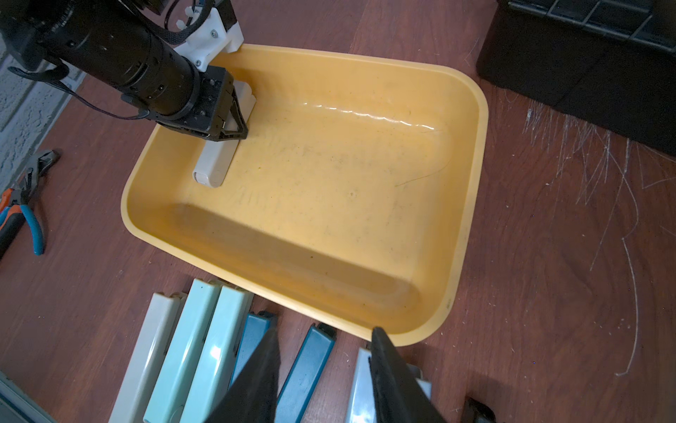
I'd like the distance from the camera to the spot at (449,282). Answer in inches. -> Approximately 7.1 in.
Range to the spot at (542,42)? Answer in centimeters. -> 22.4 cm, roughly.
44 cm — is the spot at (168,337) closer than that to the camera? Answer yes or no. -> Yes.
